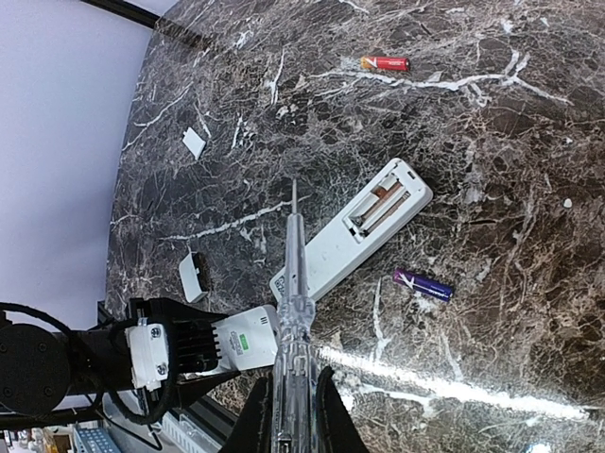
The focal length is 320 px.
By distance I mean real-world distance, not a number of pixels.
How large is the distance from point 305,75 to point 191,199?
0.701 feet

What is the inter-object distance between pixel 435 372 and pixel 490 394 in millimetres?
43

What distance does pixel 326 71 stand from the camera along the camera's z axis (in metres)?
0.281

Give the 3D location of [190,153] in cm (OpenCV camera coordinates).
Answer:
(-14.1, -10.1, 42.1)

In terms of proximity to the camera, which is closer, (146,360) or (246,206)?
(146,360)

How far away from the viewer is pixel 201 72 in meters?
0.437

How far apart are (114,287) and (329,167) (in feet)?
1.729

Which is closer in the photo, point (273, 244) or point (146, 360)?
point (146, 360)

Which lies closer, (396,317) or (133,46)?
(396,317)

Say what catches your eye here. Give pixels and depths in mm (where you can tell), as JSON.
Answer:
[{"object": "clear pen", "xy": [292, 283]}, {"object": "purple battery", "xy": [423, 283], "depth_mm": 199}]

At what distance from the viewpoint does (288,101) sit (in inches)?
12.16

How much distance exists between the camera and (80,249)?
61.2 cm

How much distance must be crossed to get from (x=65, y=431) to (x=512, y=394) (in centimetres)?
132.6

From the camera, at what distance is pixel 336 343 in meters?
0.247

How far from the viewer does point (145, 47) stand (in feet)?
2.272

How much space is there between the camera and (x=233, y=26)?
15.72 inches

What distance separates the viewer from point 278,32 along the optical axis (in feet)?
1.095

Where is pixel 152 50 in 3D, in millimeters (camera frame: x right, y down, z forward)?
(-319, -400, 611)
